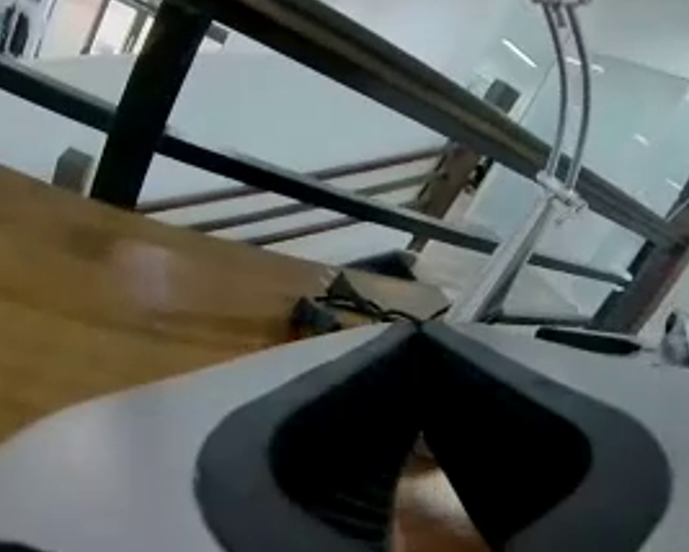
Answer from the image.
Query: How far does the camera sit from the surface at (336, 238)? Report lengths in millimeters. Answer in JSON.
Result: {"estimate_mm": 2469}
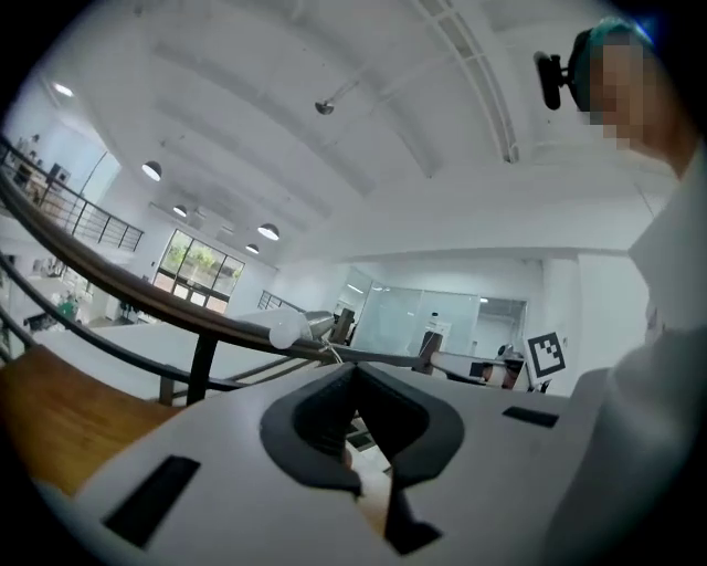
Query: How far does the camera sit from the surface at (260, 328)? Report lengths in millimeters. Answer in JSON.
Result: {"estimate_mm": 478}
